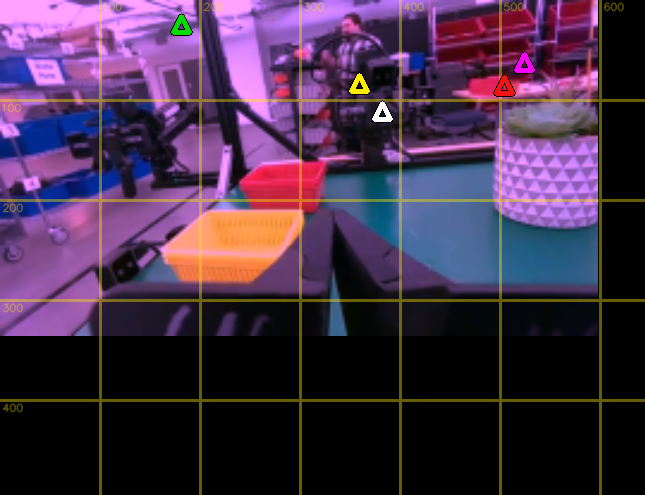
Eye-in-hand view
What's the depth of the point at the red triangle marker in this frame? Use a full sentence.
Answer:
The point at the red triangle marker appears at a camera distance of 211 cm.
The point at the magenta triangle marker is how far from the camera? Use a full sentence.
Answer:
The point at the magenta triangle marker is at a depth of 336 cm.
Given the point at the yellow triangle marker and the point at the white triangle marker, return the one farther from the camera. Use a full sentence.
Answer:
Out of the point at the yellow triangle marker and the point at the white triangle marker, the one further from the camera is the point at the yellow triangle marker.
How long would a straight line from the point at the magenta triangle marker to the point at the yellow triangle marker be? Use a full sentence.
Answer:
Between the point at the magenta triangle marker and the point at the yellow triangle marker, the distance is 379 cm.
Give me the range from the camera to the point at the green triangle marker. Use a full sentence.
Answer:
From where the picture was taken, the point at the green triangle marker is about 482 cm away.
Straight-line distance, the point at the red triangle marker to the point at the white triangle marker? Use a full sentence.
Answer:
In the real scene, the point at the red triangle marker and the point at the white triangle marker are separated by 211 cm, point to point.
